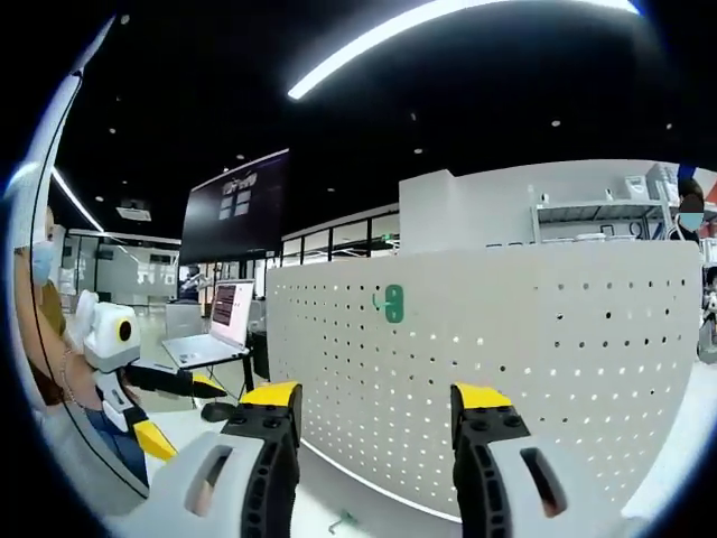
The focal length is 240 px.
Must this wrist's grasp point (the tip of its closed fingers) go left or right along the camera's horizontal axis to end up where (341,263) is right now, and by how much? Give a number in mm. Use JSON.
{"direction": "left", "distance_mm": 56}

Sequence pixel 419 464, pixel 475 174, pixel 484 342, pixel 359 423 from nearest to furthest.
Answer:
1. pixel 484 342
2. pixel 419 464
3. pixel 359 423
4. pixel 475 174

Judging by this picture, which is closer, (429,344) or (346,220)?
(429,344)

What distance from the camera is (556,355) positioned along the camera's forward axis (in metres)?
0.157

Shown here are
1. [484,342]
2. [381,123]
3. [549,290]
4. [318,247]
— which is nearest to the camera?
[549,290]

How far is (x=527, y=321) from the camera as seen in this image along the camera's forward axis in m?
0.180

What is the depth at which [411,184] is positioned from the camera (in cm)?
301.2

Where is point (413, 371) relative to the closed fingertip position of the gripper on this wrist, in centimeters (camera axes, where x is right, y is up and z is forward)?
(3.7, -5.5, 12.5)

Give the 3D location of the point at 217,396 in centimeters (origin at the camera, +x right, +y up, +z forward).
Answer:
(-18.9, -14.8, 21.8)

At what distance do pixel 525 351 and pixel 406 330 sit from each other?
13.5cm

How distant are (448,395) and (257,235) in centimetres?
65.3

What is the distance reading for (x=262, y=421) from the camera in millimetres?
64

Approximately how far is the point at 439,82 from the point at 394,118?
68.6 centimetres

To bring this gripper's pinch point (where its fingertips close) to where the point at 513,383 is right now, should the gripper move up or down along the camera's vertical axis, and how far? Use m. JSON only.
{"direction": "down", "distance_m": 0.049}

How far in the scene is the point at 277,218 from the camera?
634mm

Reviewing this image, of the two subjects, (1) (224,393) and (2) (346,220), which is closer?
(1) (224,393)

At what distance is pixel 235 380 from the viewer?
2.047 m

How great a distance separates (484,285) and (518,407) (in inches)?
5.13

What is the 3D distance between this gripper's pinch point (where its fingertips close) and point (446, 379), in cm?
13.3

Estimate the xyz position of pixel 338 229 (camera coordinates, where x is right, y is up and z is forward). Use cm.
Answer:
(-67.0, 93.5, 470.2)

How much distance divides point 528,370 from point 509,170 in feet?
9.441

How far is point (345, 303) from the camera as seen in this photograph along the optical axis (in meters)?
0.329

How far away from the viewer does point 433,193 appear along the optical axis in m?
2.814

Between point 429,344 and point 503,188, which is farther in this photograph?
point 503,188

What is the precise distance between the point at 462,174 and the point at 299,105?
209.2 centimetres

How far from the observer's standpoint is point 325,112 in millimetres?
2034

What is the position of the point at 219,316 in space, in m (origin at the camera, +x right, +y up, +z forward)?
(-0.627, -0.168, 0.815)
